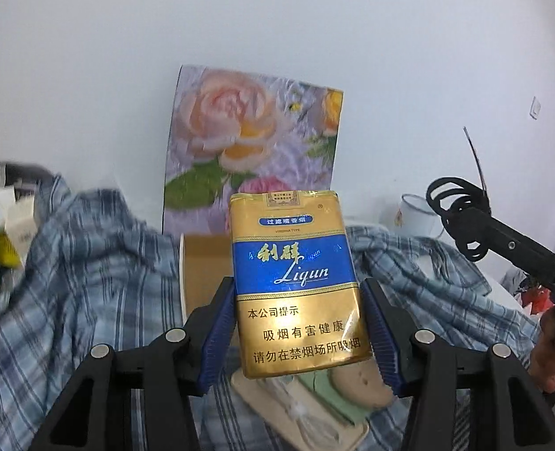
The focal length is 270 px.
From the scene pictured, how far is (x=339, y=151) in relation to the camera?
22.60 inches

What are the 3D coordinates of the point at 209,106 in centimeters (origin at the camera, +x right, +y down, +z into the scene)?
(-11.6, -19.4, 40.9)

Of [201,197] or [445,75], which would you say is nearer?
[201,197]

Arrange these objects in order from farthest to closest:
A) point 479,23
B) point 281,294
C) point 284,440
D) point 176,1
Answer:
1. point 479,23
2. point 176,1
3. point 284,440
4. point 281,294

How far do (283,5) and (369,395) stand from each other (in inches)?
23.89

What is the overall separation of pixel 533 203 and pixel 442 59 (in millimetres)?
1141

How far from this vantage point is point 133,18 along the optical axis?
1.061ft

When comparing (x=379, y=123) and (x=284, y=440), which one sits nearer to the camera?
(x=284, y=440)

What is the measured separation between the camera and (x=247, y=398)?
0.24m

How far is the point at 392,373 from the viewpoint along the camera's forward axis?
0.229ft

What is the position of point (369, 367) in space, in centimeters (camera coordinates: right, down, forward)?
(10.5, 17.0, 27.8)

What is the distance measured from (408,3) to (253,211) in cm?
64.9

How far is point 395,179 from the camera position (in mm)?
653

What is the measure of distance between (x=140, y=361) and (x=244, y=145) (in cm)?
41.2

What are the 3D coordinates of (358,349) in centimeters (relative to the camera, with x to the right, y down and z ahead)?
(3.3, 5.3, 10.3)

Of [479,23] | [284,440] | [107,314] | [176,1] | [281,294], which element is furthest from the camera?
[479,23]

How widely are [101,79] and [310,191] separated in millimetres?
477

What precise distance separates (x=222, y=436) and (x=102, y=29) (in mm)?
616

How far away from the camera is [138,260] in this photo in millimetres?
369

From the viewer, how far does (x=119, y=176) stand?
1.543 ft

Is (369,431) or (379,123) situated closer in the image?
(369,431)

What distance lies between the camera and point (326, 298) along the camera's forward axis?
112 millimetres

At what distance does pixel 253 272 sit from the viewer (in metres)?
0.12
